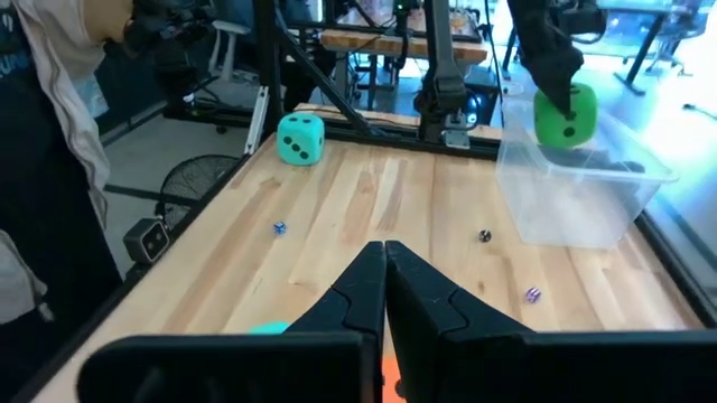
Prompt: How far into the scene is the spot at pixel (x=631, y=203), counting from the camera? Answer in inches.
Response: Approx. 20 in

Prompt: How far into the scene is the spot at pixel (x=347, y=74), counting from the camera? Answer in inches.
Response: Approx. 72 in

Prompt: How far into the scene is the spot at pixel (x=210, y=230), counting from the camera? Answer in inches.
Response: Approx. 22 in

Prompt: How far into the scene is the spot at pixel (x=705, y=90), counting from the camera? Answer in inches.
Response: Approx. 142 in

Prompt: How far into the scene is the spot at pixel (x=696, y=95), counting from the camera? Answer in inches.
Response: Approx. 139 in

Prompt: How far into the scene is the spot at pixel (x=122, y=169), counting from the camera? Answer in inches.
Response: Approx. 86 in

